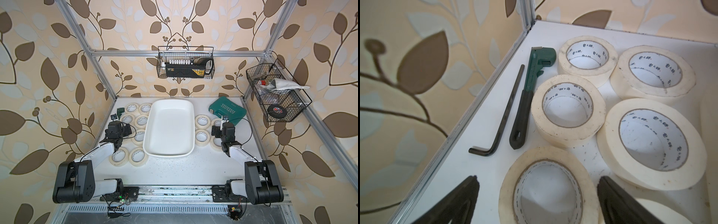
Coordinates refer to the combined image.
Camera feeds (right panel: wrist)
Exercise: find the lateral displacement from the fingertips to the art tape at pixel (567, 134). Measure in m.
right by 0.042 meters
